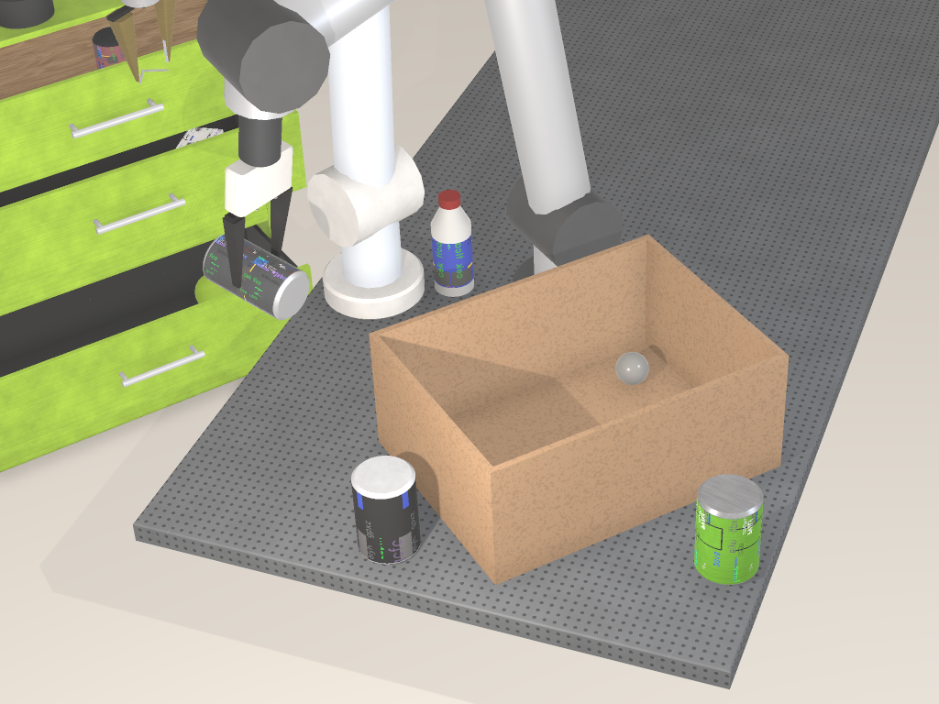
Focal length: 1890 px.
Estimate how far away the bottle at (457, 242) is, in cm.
255.2
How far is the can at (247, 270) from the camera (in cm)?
234.1
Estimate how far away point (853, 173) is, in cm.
283.3
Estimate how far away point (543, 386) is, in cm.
245.3
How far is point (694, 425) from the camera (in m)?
2.195
